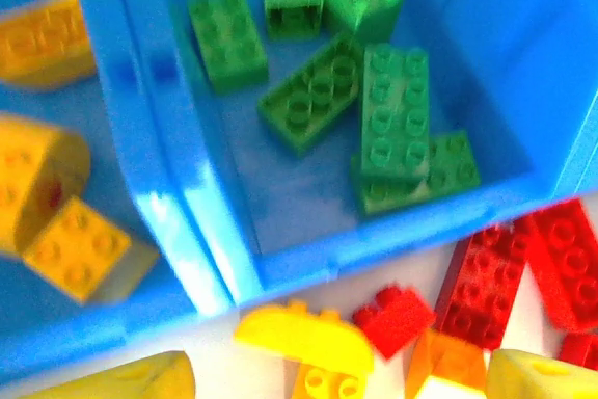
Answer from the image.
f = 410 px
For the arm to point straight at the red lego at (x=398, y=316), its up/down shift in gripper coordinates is 48 mm down.
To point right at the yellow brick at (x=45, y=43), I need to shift 147 mm to the left and 64 mm up.
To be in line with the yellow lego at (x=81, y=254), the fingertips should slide 106 mm to the left.
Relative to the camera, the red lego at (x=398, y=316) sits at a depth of 185 mm.
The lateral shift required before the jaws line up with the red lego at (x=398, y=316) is 27 mm to the right.
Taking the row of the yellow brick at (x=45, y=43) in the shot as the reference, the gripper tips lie below it.
